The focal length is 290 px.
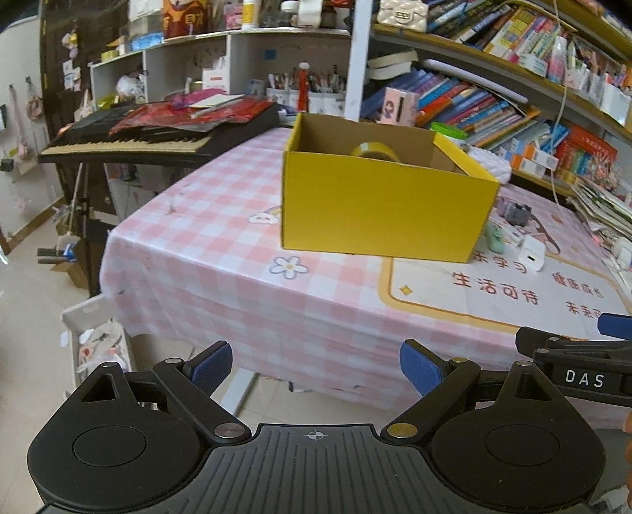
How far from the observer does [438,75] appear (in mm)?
643

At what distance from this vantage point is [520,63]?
490mm

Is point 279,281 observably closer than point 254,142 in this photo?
Yes

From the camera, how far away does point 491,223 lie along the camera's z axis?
0.459 metres

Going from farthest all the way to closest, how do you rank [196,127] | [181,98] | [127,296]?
[181,98], [196,127], [127,296]

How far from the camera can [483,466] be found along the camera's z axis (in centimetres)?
4.3

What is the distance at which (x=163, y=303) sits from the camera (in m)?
0.398

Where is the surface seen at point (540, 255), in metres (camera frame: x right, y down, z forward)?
(0.344, -0.027, 0.360)

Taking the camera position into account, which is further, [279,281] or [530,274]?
[530,274]

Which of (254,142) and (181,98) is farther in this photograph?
(181,98)

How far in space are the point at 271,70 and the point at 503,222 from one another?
38.34 inches

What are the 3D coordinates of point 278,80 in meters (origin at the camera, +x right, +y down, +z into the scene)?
(-0.135, -0.667, 0.863)

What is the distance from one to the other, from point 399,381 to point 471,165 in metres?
0.296

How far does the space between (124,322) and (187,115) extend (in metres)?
0.532

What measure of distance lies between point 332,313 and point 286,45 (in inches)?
41.90

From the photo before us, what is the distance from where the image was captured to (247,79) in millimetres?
861

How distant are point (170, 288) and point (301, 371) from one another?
0.212 meters

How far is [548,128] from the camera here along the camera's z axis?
60.5cm

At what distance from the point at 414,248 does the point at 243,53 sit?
916 mm

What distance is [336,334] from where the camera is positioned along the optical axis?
31.6 centimetres

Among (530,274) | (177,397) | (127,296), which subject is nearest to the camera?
(177,397)

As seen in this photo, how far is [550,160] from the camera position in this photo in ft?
2.020

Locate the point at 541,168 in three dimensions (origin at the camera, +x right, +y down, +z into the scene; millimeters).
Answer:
(658, -306, 640)
